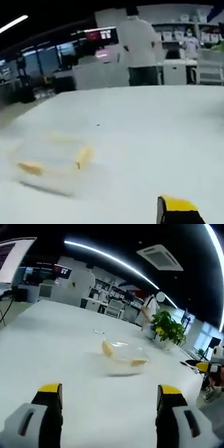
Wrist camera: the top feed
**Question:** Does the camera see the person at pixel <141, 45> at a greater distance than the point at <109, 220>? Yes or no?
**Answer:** yes

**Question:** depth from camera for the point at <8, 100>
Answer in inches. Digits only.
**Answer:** 177.9

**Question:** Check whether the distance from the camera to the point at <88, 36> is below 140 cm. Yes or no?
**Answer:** no

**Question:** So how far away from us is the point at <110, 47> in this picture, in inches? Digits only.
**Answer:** 127.8

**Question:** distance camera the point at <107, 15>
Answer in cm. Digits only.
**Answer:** 475.7

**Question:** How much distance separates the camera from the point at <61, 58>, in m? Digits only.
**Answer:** 4.819

